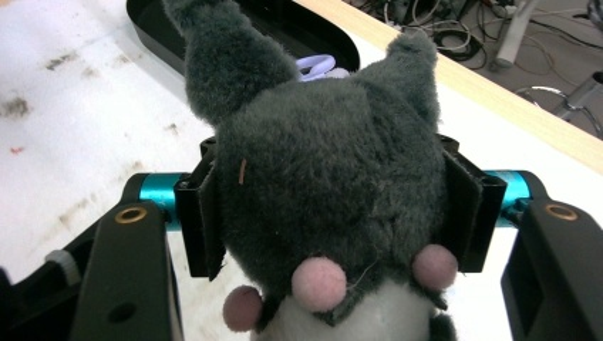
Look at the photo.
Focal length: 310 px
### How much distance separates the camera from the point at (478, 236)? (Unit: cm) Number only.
8.2

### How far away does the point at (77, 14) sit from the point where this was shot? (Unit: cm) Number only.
38.2

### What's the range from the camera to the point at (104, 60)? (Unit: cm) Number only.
34.4

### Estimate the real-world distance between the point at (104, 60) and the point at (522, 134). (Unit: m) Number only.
0.459

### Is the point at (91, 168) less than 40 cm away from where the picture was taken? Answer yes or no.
Yes.

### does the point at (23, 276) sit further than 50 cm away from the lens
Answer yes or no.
No.

